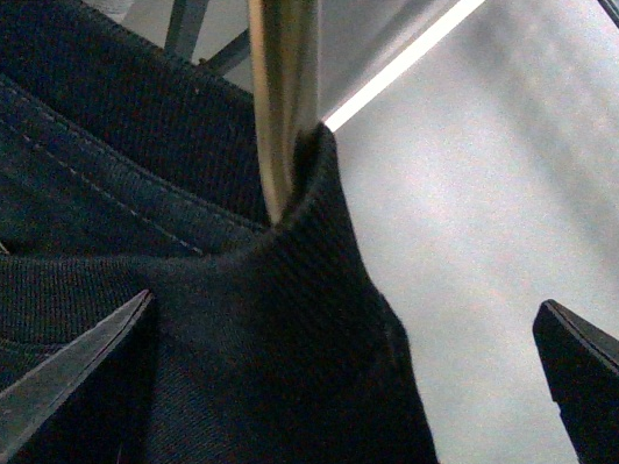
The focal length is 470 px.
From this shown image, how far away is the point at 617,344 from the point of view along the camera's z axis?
8.4cm

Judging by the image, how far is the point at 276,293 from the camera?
71mm

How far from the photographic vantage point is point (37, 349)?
0.104 meters

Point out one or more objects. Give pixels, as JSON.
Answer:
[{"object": "brass-toned metal rod", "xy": [282, 68]}]

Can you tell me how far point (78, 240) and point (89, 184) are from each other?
0.024 metres

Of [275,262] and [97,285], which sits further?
[97,285]

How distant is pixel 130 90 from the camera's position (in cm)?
8.5

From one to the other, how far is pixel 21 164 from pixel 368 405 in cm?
9.0

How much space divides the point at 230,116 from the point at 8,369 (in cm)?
8.2

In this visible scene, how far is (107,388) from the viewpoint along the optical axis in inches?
3.02

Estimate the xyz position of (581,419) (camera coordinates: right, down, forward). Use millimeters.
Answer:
(51, 35, 88)

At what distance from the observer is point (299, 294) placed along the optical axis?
69mm

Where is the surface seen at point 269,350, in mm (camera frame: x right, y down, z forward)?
(-6, 19, 75)

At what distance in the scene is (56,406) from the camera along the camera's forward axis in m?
0.064

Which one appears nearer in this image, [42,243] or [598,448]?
[598,448]

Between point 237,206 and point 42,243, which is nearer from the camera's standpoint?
point 237,206

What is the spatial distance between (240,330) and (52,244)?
0.233ft

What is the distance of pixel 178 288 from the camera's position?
0.281 feet
